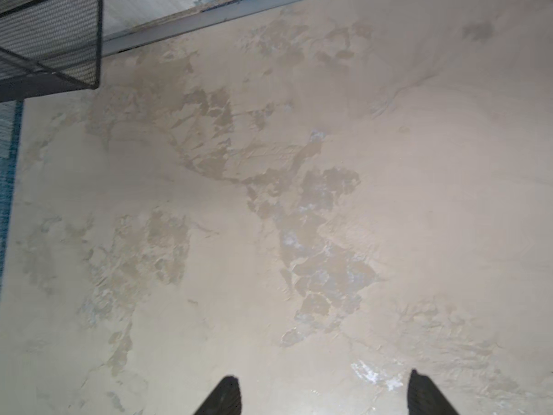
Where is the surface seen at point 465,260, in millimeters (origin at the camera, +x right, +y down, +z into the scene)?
(152, 40, 226)

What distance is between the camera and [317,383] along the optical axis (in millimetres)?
281

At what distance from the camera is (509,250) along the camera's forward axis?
210 mm

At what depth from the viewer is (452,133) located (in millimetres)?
243

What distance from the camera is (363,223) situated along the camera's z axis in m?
0.275

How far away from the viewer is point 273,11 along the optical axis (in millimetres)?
360

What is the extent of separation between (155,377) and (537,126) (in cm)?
46.0

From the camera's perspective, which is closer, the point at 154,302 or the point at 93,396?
the point at 154,302

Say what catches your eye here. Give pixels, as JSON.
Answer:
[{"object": "black mesh shelf", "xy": [33, 46]}]

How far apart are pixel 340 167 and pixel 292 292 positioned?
124mm

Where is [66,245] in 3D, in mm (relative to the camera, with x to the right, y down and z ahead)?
(-309, 56, 521)

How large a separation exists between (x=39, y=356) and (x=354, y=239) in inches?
20.82

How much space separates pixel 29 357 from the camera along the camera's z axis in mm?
541

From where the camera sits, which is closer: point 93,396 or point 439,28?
point 439,28

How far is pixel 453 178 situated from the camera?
9.36 inches

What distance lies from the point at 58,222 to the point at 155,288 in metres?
0.237

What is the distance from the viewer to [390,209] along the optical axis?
263 mm

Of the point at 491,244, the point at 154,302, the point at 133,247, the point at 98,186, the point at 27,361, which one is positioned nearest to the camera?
the point at 491,244
